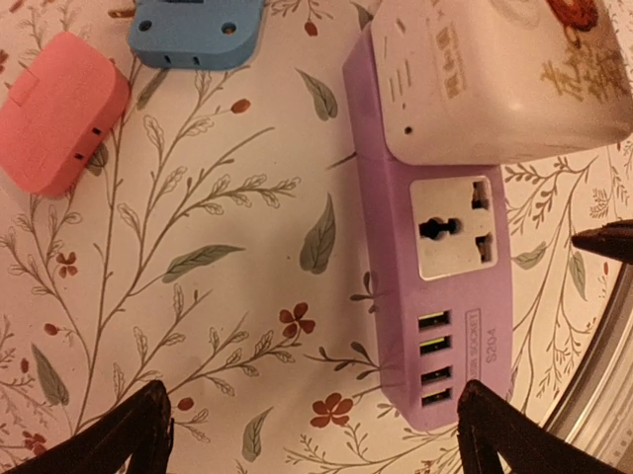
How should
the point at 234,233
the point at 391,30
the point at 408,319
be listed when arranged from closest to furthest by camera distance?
the point at 391,30 → the point at 408,319 → the point at 234,233

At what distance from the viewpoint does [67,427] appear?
11.8cm

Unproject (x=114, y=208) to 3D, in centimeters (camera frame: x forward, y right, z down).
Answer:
(12.3, -8.2, -0.9)

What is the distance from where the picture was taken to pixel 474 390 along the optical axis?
0.086 metres

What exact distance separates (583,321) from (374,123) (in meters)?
0.179

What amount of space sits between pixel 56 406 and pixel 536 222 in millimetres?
261

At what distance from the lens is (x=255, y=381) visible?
13.1cm

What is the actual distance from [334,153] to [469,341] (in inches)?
3.58

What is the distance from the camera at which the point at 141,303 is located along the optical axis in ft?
0.409

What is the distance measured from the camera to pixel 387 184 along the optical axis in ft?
0.354

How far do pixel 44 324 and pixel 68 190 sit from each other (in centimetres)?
6.3

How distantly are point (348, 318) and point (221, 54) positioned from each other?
118 mm

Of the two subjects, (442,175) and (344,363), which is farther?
(344,363)

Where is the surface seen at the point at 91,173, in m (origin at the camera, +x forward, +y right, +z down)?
(0.121, -0.095, -0.025)

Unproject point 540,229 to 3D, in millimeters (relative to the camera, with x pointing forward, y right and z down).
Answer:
(151, 120, -1)

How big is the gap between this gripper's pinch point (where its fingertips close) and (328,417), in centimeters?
5.3

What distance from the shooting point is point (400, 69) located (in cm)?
8.2

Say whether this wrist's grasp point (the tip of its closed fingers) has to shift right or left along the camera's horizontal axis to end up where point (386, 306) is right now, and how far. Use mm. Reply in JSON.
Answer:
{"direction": "right", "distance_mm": 27}

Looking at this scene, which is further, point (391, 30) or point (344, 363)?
point (344, 363)

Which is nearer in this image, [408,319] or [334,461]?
[408,319]

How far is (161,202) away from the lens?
0.126m

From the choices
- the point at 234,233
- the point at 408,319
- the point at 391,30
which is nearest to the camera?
the point at 391,30

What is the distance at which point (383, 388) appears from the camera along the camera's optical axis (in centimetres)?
13.5

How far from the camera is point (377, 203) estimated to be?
12.0 cm

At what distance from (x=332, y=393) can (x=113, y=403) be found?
0.332 feet

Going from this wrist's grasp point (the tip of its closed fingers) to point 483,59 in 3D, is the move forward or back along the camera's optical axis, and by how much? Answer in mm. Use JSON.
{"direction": "back", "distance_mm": 43}

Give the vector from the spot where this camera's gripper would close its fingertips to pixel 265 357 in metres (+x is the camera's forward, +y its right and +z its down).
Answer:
(0.039, -0.020, -0.001)
